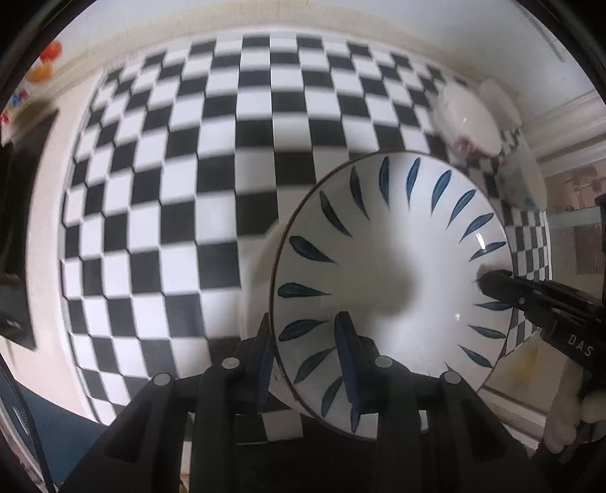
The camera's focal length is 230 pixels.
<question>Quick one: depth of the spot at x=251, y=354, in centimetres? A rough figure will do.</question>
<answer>Approximately 10 cm.</answer>
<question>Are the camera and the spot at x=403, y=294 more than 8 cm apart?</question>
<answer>Yes.</answer>
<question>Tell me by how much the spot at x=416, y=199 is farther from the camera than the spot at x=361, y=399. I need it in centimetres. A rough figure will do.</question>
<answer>Approximately 10 cm.</answer>
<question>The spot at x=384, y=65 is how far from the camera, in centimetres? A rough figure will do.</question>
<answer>Approximately 28 cm.</answer>
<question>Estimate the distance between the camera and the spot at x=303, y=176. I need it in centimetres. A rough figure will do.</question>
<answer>Approximately 25 cm.</answer>
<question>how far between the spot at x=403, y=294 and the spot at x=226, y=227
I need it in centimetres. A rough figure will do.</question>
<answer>Approximately 19 cm.</answer>
